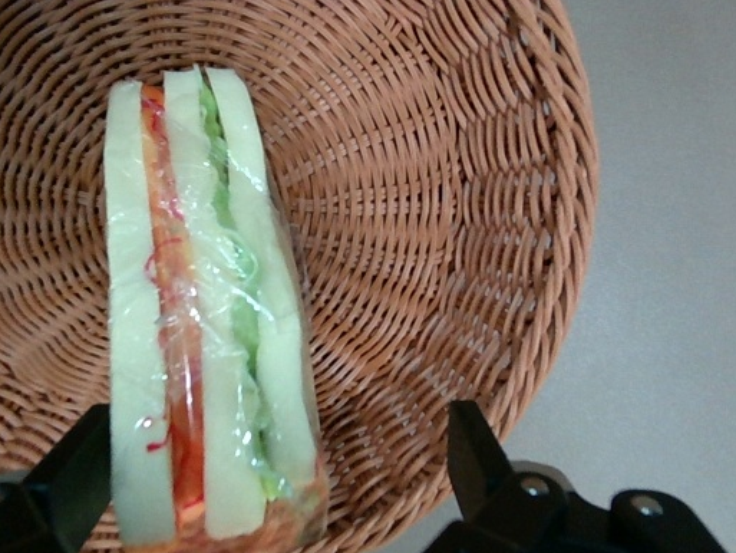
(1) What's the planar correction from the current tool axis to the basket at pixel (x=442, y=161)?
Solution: 4.7 cm to the right, 6.7 cm up
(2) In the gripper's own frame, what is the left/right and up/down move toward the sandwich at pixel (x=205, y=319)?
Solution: 2.7 cm to the left, 3.2 cm up
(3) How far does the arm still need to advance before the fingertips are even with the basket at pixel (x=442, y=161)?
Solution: 7.5 cm
